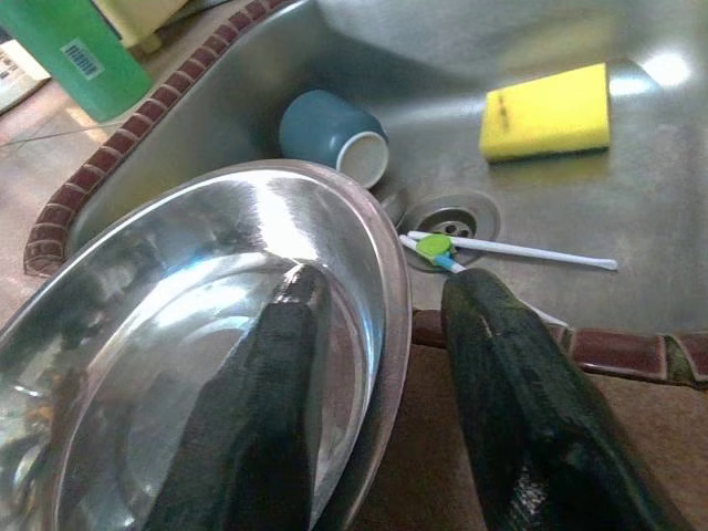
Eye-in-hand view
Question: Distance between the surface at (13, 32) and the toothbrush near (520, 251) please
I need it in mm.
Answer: 399 mm

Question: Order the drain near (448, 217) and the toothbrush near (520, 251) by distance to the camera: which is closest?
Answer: the toothbrush

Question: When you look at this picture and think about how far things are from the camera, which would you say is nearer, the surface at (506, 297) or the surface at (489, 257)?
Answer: the surface at (506, 297)

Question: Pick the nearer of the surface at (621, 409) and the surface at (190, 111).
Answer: the surface at (621, 409)

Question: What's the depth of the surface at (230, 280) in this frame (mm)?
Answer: 178 mm

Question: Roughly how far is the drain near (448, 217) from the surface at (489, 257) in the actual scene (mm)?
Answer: 61 mm

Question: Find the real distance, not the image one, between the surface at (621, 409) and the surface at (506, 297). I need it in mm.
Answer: 34 mm

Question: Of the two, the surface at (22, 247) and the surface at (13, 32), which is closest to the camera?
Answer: the surface at (22, 247)

